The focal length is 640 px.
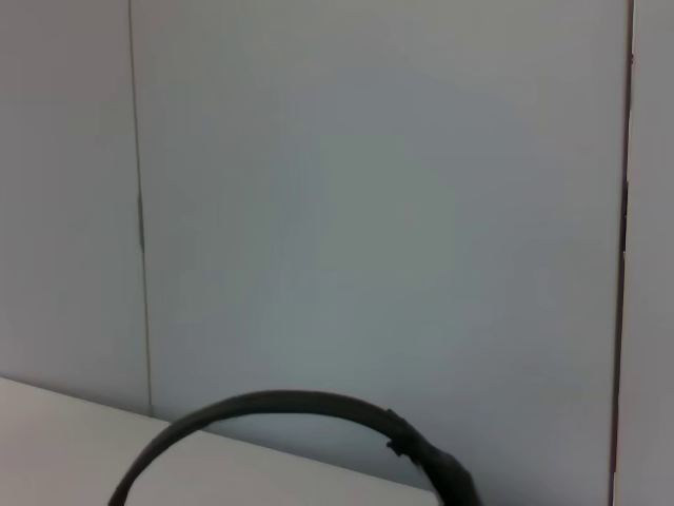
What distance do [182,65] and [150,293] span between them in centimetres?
20.0

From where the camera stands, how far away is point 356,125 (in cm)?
45.1

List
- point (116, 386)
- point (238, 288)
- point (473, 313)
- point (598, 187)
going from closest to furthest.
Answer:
point (598, 187) < point (473, 313) < point (238, 288) < point (116, 386)

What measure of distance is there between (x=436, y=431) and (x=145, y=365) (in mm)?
282

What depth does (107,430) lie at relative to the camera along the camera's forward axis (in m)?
0.556

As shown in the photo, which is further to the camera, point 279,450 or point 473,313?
point 279,450

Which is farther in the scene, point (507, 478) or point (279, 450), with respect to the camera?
point (279, 450)

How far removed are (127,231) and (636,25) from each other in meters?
0.431

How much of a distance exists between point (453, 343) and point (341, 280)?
0.310ft

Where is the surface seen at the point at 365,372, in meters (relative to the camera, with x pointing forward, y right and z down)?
(0.476, 0.016, 0.088)

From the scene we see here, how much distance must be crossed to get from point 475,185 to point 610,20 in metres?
0.120

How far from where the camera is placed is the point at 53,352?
0.650m

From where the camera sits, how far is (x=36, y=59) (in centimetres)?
59.9

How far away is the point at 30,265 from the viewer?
25.49 inches

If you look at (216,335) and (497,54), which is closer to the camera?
(497,54)

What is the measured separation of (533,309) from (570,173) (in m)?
0.088

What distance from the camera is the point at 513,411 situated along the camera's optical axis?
1.395 feet

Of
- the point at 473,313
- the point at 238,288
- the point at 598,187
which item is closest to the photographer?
the point at 598,187

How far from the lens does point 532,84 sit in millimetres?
389

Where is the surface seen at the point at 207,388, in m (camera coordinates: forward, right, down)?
(0.555, -0.118, 0.116)

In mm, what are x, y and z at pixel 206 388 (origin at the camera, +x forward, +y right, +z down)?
(556, -119, 116)

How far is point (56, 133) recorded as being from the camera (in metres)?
0.601

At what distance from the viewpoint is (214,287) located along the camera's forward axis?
53.6 centimetres
